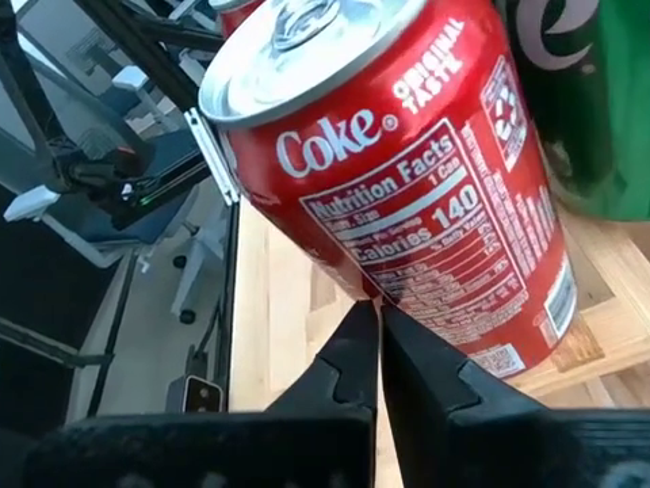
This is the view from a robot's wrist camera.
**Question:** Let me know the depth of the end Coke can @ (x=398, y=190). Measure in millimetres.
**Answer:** approx. 79 mm

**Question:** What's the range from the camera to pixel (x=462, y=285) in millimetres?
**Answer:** approx. 98 mm

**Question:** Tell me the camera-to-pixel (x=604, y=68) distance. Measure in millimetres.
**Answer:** approx. 104 mm

